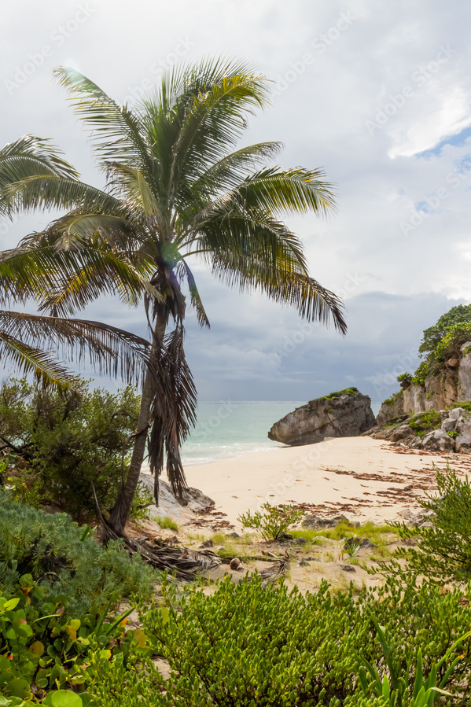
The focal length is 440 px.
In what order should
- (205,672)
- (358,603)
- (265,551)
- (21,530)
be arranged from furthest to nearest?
(265,551) > (21,530) > (358,603) > (205,672)

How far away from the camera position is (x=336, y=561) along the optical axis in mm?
6312

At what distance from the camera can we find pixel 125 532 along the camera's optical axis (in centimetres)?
708

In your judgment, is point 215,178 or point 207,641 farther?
point 215,178

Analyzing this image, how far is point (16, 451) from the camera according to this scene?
7065 mm

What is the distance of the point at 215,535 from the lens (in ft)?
27.6

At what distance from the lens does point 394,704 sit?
1.88m

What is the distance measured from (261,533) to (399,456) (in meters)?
12.5

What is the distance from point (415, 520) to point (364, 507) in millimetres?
2711

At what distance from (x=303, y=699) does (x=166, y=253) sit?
19.8 ft

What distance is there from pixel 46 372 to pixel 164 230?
2.90 meters

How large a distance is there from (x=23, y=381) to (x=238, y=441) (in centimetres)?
3681

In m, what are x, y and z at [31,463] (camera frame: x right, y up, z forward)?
(-3.43, -1.84, 7.38)

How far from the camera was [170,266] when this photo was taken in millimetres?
7076

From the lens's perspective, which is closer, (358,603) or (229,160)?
(358,603)

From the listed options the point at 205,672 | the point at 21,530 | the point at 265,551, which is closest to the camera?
the point at 205,672

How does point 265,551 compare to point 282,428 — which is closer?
point 265,551

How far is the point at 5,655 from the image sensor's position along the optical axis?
277cm

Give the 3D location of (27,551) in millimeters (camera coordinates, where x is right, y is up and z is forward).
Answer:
(-1619, -1535, 3435)

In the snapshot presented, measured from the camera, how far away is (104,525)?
5.94 metres

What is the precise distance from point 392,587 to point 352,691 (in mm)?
746

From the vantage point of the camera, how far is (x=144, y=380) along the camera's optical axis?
6748mm

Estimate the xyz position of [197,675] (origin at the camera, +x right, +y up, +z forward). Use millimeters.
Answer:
(-169, -1428, 1992)
